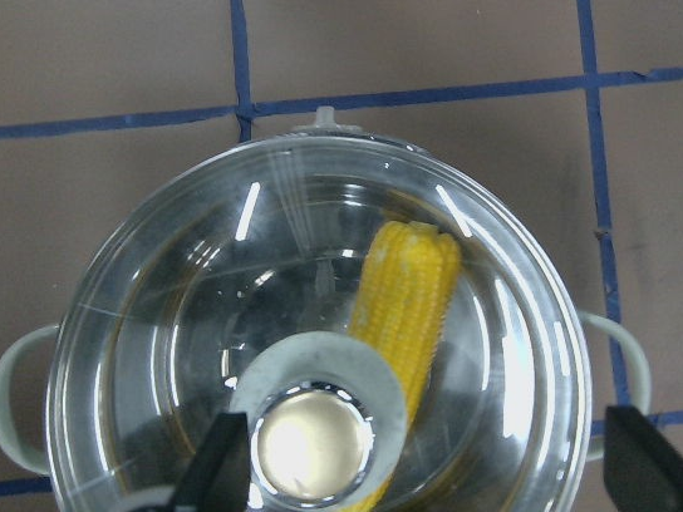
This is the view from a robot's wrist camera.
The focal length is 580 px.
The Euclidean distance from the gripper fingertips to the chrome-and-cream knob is 6.1 cm.
